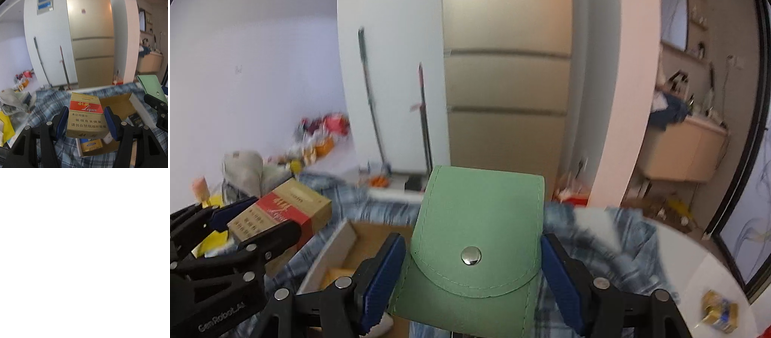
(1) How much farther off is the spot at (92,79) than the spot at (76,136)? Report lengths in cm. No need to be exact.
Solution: 102 cm
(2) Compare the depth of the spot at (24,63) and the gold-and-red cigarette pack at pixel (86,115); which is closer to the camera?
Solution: the gold-and-red cigarette pack at pixel (86,115)
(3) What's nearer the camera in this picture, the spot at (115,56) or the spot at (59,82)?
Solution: the spot at (115,56)
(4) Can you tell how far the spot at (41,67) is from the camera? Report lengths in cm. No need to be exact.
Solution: 145 cm
